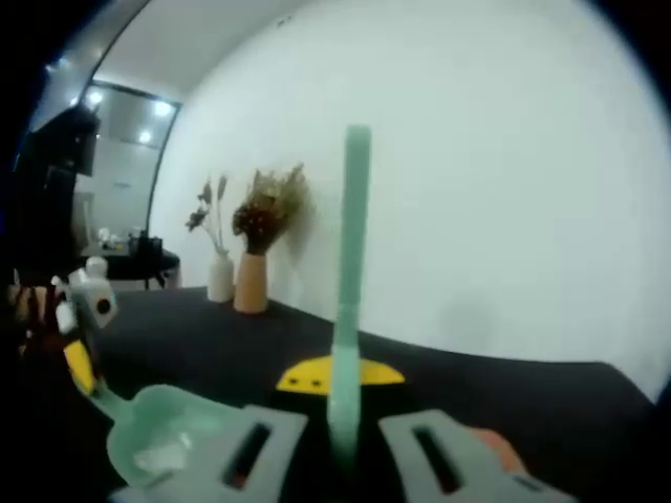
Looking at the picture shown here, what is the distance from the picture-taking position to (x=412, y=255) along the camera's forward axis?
44.0 centimetres

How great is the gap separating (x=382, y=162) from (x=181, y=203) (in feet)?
4.06

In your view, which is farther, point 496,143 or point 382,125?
point 382,125

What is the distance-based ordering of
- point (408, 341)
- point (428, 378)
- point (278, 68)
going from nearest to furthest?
point (428, 378) < point (408, 341) < point (278, 68)

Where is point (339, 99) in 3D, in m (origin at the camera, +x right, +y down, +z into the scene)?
(-0.016, -0.452, 0.534)

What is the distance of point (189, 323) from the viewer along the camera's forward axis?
1.121 ft

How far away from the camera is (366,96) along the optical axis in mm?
494

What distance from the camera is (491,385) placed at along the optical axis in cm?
24.4

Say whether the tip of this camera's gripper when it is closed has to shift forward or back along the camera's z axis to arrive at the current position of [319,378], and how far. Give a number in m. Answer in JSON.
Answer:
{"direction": "back", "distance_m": 0.045}

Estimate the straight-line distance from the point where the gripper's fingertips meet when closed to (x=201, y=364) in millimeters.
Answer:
262

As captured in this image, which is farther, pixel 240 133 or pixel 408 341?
pixel 240 133

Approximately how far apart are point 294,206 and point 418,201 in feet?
0.93

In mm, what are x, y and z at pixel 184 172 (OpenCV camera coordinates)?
(-1058, -528, 1094)

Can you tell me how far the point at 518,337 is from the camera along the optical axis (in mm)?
320

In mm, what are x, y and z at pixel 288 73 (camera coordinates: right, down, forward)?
(-227, -729, 656)

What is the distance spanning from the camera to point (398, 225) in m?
0.46

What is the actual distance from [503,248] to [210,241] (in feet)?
3.35

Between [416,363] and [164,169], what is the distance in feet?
7.68

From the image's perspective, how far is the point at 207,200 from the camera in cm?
48.4

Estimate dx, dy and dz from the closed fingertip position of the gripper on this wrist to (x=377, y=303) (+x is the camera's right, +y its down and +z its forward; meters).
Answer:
(0.062, 0.057, 0.345)

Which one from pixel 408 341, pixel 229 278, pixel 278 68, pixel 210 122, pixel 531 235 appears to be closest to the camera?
pixel 531 235

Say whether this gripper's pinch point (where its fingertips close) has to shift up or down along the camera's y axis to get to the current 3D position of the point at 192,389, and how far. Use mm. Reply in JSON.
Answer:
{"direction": "down", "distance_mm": 109}

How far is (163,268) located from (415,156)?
4.436 feet

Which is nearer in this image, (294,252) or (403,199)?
(403,199)

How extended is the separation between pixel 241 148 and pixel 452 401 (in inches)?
39.09

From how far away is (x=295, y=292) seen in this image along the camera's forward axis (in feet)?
1.92

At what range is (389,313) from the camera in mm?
460
